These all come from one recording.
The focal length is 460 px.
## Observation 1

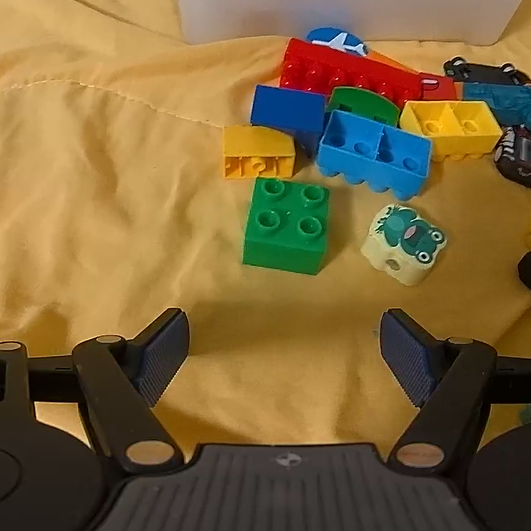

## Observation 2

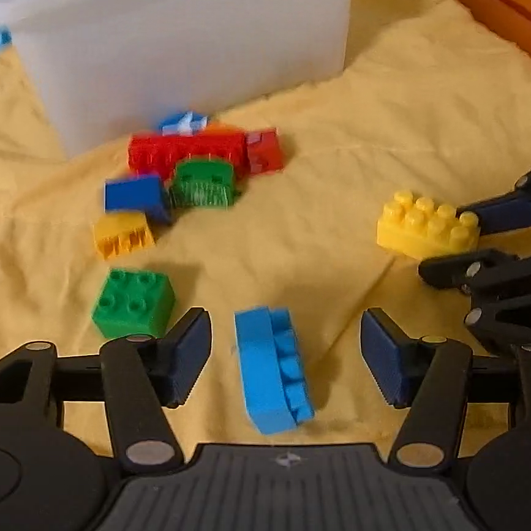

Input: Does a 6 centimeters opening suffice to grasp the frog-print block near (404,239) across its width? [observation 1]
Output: Yes.
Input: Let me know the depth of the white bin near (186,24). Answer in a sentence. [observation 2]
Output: The depth at the white bin near (186,24) is 26.1 centimeters.
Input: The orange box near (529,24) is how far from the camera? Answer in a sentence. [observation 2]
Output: The picture puts the orange box near (529,24) at a depth of 35.1 centimeters.
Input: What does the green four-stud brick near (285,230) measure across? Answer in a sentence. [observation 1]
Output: To grasp the green four-stud brick near (285,230), the gripper must open about 3.0 centimeters.
